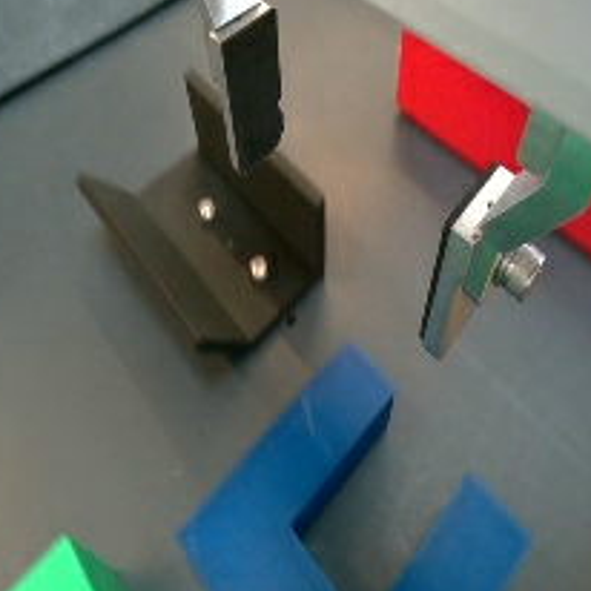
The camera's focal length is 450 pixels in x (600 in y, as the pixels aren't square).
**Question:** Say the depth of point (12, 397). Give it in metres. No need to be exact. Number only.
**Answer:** 0.24

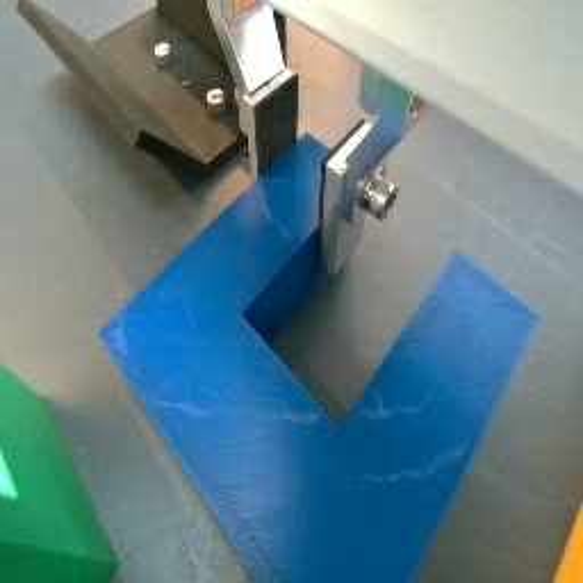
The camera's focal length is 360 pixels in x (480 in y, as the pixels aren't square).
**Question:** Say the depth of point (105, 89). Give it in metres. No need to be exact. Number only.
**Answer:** 0.15

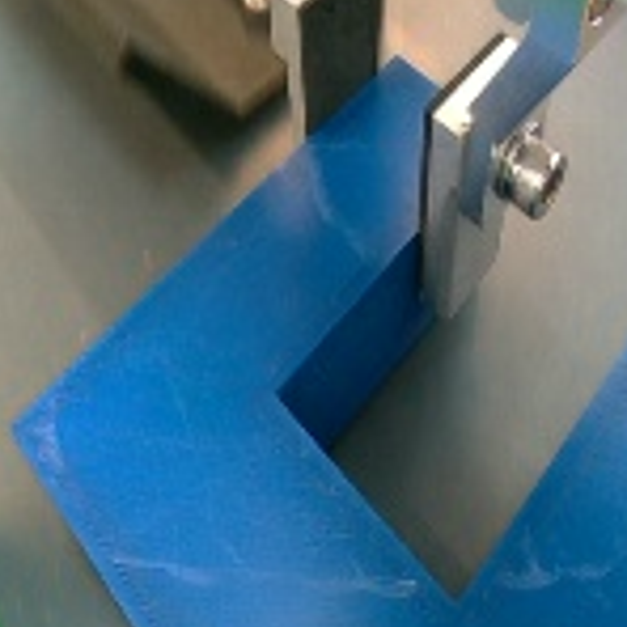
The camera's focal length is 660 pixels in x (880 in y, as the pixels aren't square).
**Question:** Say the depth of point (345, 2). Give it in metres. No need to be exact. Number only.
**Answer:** 0.14

